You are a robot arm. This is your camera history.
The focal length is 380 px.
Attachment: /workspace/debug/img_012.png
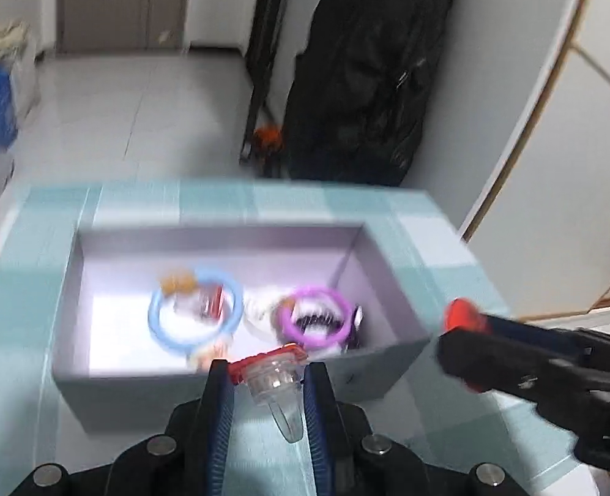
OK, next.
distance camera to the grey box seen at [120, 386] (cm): 13.1
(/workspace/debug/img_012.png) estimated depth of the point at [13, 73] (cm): 94.1
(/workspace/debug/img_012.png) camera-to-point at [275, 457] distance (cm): 17.7
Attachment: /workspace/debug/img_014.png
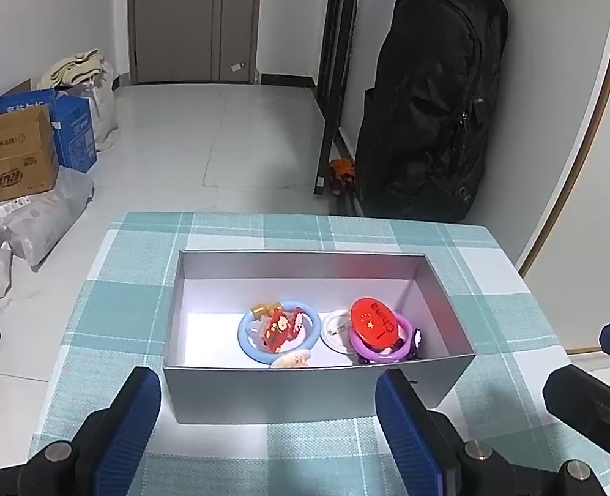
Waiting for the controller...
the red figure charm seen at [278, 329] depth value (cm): 25.2
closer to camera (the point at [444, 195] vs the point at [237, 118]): point at [444, 195]
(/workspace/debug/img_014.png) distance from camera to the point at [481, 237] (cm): 42.8
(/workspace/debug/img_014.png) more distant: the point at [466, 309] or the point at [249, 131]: point at [249, 131]
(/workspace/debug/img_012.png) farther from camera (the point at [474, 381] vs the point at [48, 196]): point at [48, 196]
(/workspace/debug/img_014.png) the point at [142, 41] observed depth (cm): 205.5
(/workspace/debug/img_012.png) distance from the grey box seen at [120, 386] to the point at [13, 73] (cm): 142.7
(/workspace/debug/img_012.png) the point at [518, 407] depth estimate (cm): 23.7
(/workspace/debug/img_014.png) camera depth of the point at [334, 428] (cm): 22.1
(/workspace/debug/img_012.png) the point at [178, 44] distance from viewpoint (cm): 207.5
